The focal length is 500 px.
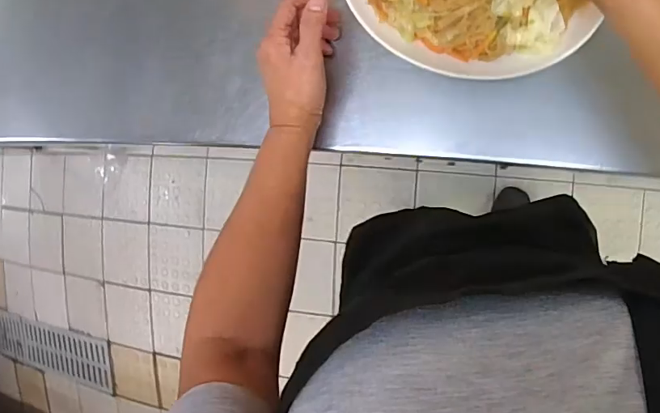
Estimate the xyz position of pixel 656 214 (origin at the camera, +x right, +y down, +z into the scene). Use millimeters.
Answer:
(848, 21, 1098)

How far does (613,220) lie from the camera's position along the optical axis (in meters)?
1.135

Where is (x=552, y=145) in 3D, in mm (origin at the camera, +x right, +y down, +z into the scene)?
(215, -62, 448)

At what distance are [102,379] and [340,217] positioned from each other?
1085mm

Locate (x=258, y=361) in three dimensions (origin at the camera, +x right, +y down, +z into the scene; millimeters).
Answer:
(-56, 111, 349)

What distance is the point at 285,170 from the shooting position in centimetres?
40.0

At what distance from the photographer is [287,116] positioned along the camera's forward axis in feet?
1.362

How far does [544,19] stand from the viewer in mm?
371

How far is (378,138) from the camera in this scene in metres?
0.461

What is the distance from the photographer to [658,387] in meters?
0.162

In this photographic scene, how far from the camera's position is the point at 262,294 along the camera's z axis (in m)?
0.371

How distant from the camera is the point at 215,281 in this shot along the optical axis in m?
0.370

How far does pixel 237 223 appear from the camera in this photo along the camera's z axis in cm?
38.8
